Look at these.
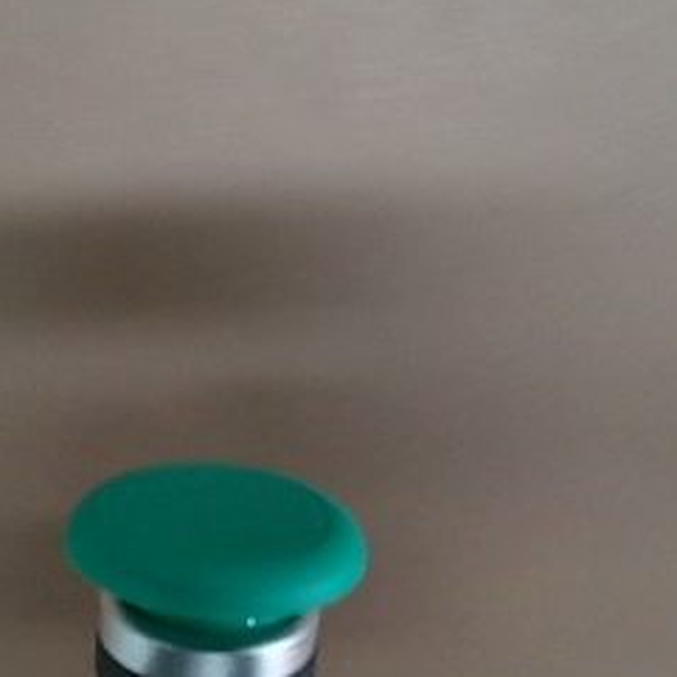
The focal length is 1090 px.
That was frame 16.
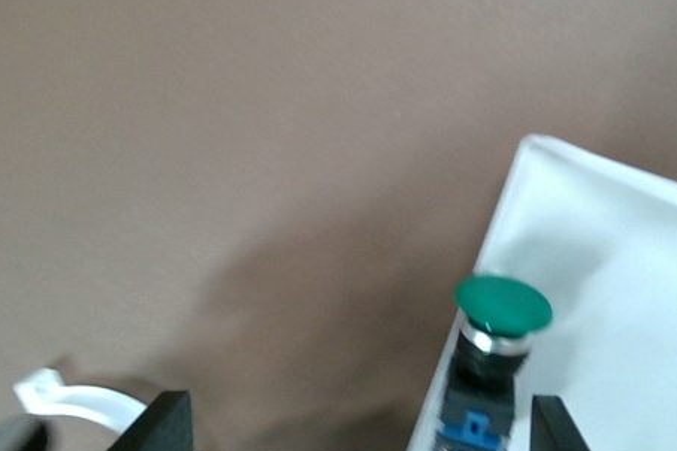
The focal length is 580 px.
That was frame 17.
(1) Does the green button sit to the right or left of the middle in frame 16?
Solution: left
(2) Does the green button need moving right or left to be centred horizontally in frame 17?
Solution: left
